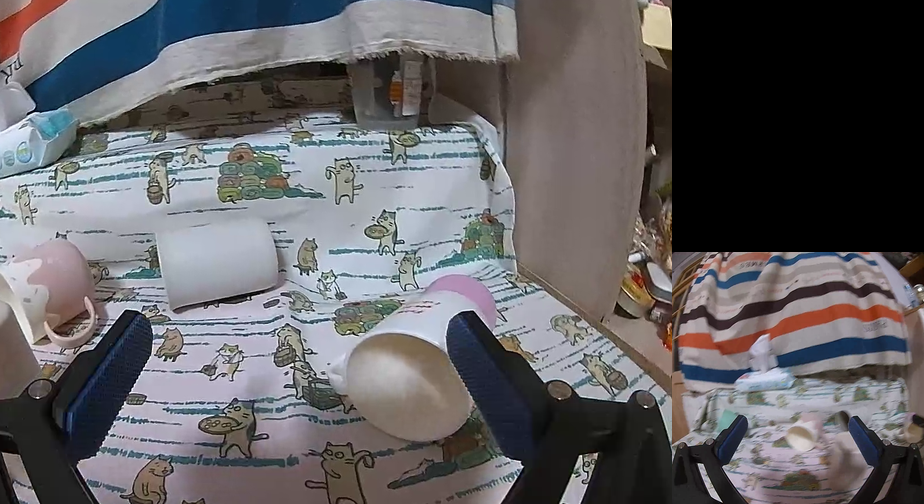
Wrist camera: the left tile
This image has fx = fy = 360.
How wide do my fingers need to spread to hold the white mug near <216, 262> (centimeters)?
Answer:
7.1 centimeters.
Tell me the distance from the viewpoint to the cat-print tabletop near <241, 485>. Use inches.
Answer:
5.8 inches.
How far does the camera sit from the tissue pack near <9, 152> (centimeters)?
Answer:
33.1 centimeters.
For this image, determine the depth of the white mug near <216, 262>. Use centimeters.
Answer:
31.7 centimeters.
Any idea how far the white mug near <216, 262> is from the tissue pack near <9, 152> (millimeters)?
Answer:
309 millimeters.
